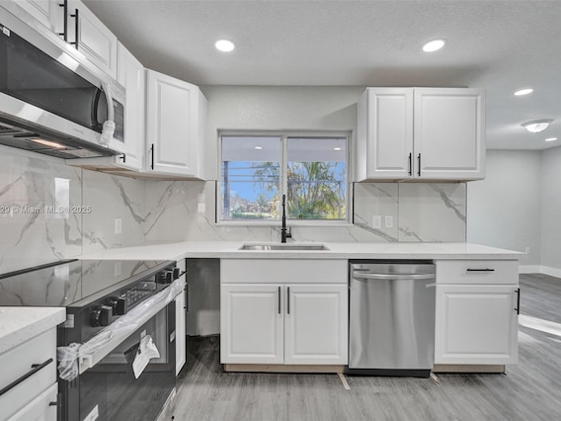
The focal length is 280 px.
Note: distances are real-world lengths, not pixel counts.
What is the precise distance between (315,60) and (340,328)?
6.68ft

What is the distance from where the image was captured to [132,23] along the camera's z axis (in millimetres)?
1776

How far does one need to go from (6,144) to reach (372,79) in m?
2.58

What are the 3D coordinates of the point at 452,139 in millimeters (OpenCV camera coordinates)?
(1414, -578, 2289)

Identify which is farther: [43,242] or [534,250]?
[534,250]

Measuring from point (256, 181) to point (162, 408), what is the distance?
6.31 feet

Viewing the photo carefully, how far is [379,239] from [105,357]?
2290mm

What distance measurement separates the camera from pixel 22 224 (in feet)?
4.62

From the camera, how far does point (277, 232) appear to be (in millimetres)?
2670

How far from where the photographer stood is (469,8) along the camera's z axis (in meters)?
1.62

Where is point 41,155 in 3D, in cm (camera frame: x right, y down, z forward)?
(-129, -30, 151)

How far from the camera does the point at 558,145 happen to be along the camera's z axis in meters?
4.97

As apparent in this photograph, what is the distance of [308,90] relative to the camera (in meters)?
2.65

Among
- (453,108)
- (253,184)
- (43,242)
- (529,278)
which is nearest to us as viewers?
(43,242)

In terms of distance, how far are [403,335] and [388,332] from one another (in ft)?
0.35

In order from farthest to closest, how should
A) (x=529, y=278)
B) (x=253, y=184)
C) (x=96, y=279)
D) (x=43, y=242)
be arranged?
(x=529, y=278), (x=253, y=184), (x=43, y=242), (x=96, y=279)

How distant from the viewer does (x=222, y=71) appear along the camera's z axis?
93.8 inches

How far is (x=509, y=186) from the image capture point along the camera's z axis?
17.4 feet

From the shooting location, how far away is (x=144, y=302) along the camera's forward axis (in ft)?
4.19

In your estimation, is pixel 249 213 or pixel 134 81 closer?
pixel 134 81

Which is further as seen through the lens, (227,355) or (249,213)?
(249,213)

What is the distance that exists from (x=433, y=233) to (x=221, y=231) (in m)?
2.01

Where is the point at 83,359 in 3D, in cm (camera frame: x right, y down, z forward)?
(-65, 49, 92)
